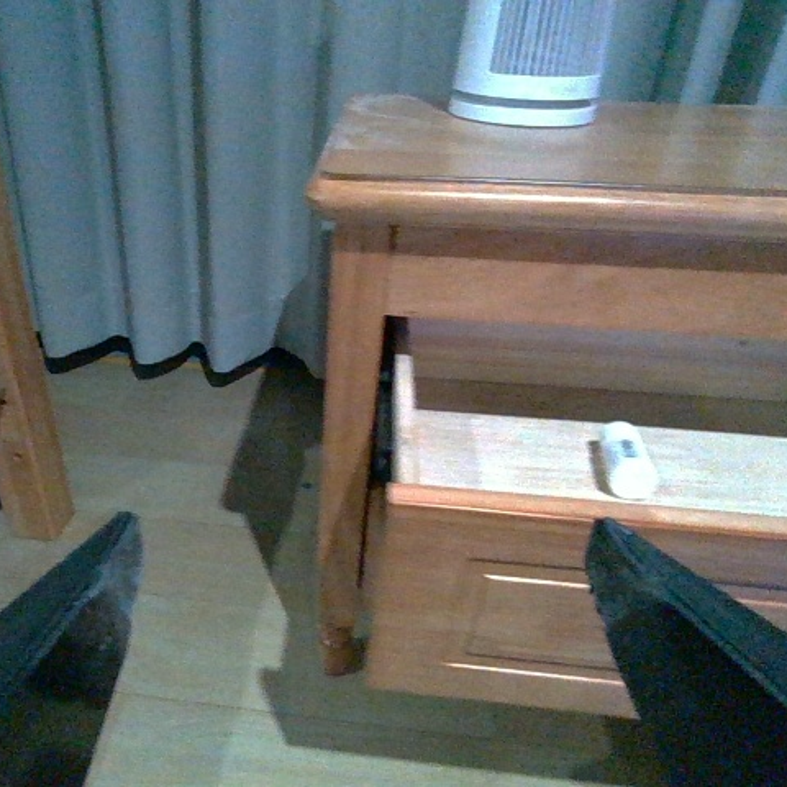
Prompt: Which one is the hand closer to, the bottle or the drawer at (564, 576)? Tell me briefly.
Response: the drawer

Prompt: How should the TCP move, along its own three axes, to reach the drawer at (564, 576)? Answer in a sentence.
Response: The gripper should go 126 mm right, 174 mm down and 167 mm forward.

